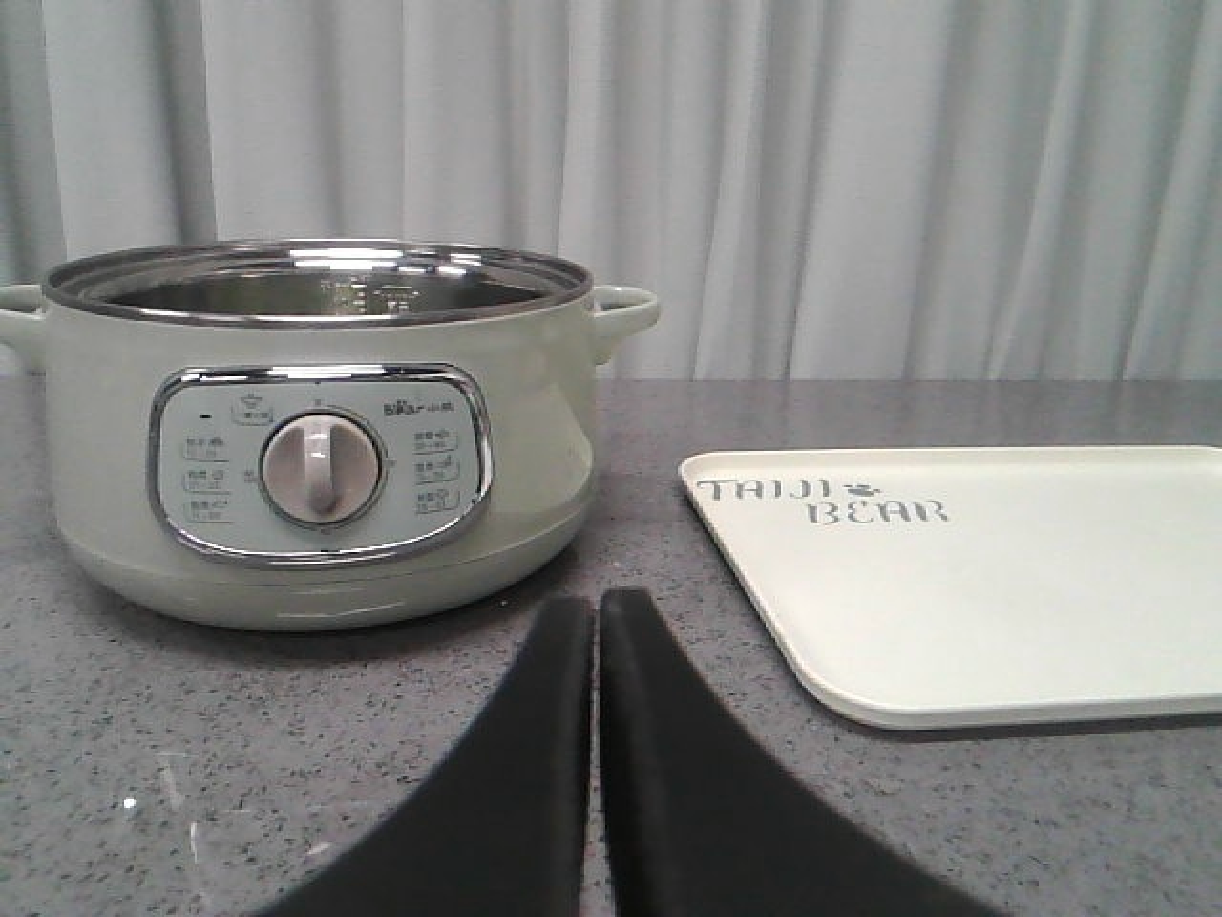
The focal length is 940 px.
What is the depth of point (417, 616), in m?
0.382
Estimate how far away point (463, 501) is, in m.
0.355
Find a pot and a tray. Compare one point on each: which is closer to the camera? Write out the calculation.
Pot: at (327, 449), depth ~ 32.6 cm
Tray: at (993, 575), depth ~ 44.8 cm
Comparison: 32.6 < 44.8
Answer: pot
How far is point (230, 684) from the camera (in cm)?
35.3
